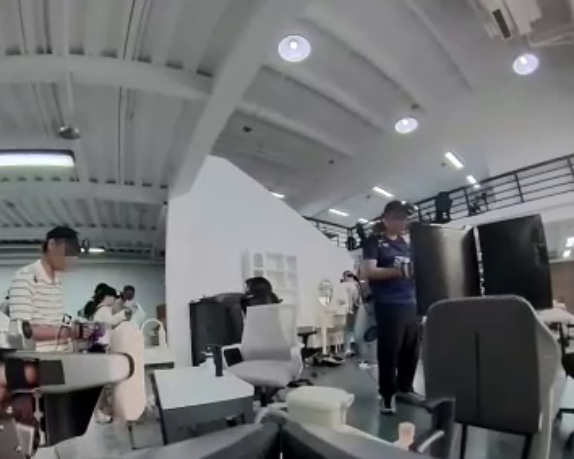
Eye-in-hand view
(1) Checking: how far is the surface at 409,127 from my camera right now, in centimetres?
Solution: 534.7 centimetres
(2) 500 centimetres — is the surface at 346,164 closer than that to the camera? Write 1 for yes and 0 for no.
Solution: 0
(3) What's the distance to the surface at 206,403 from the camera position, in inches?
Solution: 30.7 inches
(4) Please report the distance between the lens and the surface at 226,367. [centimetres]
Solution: 148.0 centimetres
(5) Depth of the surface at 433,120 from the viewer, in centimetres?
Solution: 616.3 centimetres
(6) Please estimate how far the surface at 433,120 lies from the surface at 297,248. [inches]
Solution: 204.6 inches
